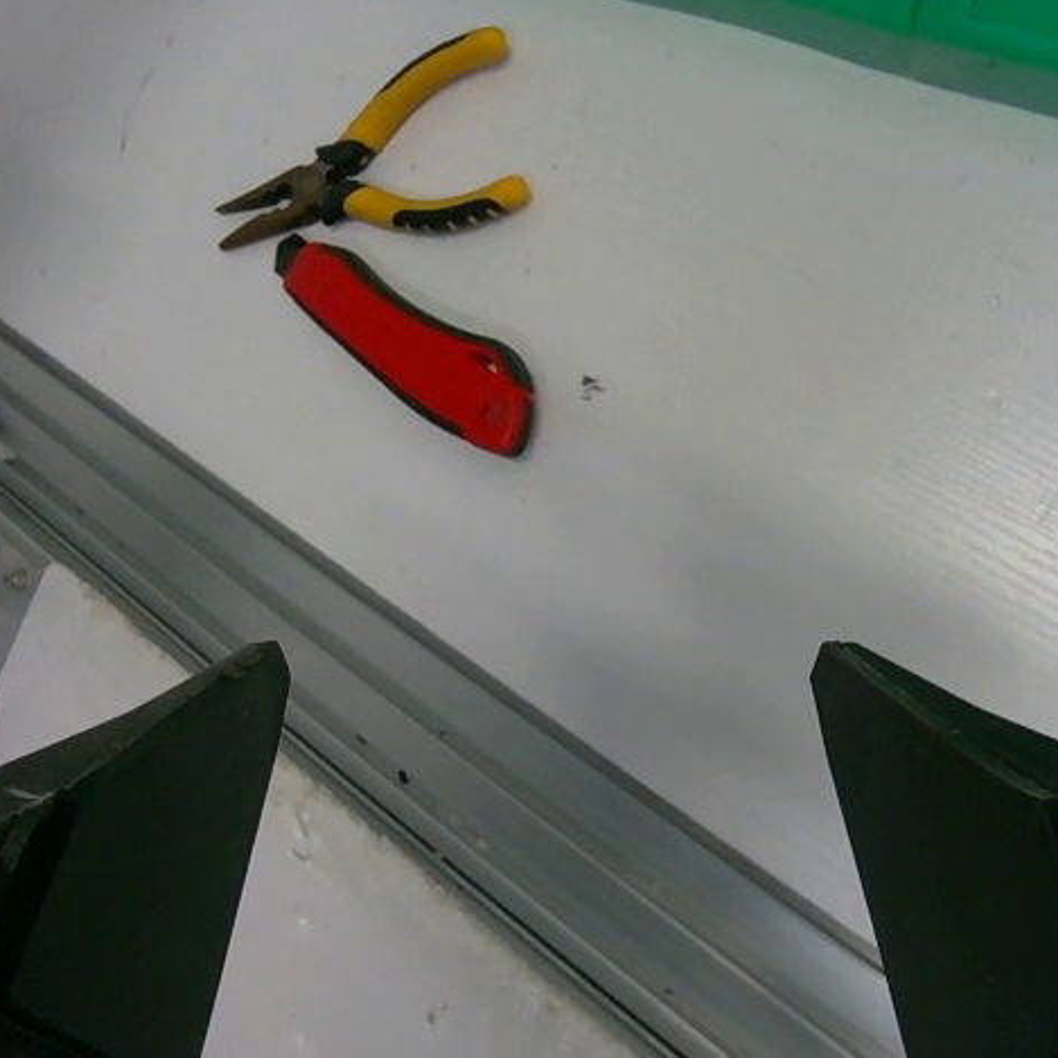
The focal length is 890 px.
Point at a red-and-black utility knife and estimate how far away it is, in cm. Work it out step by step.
Position in the image: (461, 380)
Opposite edges: (381, 380), (423, 311)
Size in the image = √((423 - 381)² + (380 - 311)²) = 81 px
Actual size ≈ 3.1 cm
Depth = focal length × actual size / size in the image = 890 × 3.1 / 81 = 34.1 cm
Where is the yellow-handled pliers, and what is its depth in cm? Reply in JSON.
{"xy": [319, 190], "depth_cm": 37.7}
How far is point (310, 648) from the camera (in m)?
0.387
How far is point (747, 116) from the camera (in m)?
0.312
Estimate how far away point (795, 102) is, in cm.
30.6
